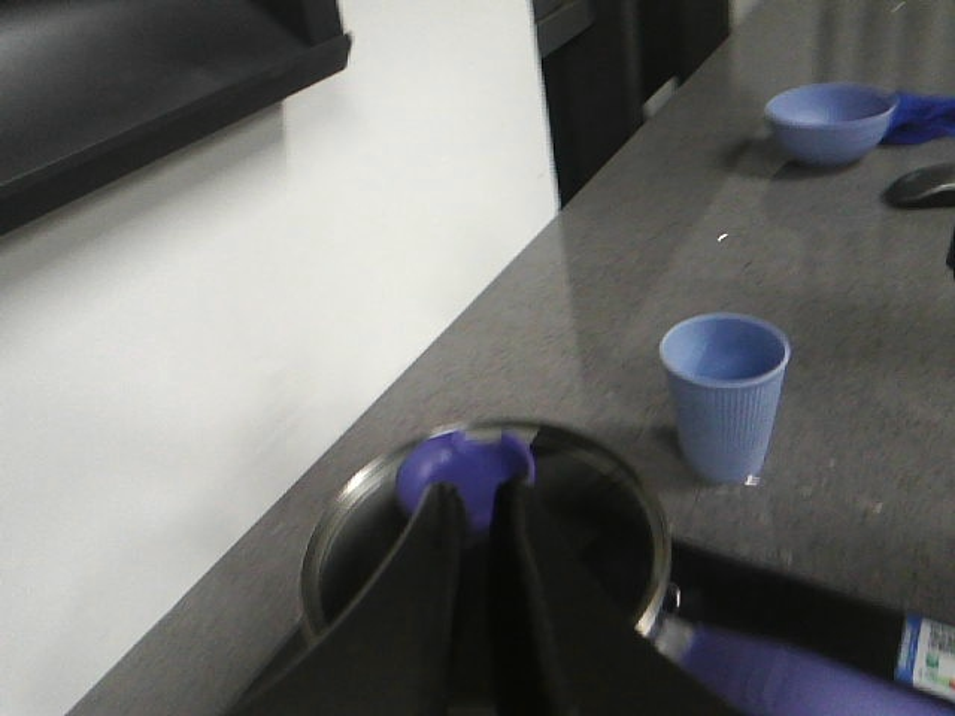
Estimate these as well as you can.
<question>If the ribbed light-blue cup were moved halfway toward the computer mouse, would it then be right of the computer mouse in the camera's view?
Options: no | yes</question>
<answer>no</answer>
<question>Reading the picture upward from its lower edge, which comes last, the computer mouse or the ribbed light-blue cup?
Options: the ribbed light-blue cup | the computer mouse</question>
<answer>the computer mouse</answer>
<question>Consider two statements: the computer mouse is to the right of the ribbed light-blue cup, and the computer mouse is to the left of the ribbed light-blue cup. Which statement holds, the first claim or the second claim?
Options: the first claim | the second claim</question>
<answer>the first claim</answer>
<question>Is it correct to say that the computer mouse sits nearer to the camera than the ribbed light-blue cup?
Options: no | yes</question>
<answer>no</answer>
